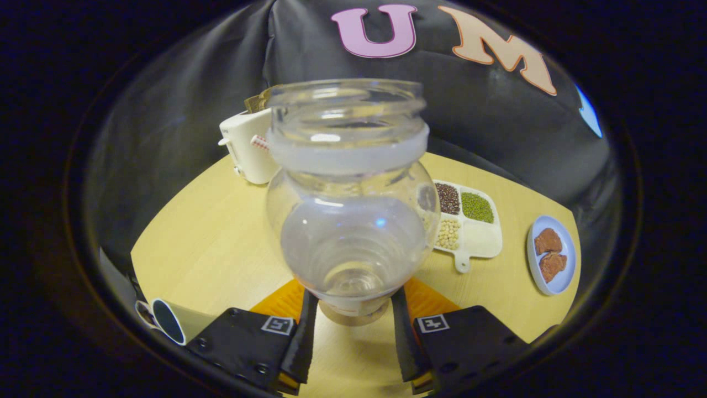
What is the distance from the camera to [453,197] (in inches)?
10.34

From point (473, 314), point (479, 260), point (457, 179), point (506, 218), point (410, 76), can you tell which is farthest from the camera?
point (410, 76)

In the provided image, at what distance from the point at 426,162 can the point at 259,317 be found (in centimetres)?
39.9

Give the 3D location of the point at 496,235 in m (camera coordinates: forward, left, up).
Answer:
(0.207, -0.204, -0.050)

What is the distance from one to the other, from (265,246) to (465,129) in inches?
22.91

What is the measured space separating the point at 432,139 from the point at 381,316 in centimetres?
55.3

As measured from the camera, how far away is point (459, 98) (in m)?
0.351

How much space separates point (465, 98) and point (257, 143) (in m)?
0.506

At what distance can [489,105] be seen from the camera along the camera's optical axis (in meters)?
0.309

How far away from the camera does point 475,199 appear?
256mm

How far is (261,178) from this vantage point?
335mm

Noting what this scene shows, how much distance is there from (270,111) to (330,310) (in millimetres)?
363

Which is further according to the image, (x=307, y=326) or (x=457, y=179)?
(x=457, y=179)

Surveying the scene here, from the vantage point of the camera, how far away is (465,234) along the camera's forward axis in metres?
0.215

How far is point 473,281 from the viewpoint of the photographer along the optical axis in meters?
0.182

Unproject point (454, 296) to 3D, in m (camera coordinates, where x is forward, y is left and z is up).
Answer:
(0.174, -0.118, -0.127)

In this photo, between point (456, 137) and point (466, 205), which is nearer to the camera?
point (466, 205)

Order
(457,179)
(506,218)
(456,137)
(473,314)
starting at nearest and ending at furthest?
(473,314) → (506,218) → (457,179) → (456,137)

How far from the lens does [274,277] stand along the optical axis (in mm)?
212

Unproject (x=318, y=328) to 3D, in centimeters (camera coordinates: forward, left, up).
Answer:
(16.2, 4.7, -16.5)

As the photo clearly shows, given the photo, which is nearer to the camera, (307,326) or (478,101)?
(307,326)

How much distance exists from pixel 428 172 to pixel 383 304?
0.935ft

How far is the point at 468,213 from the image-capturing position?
237mm
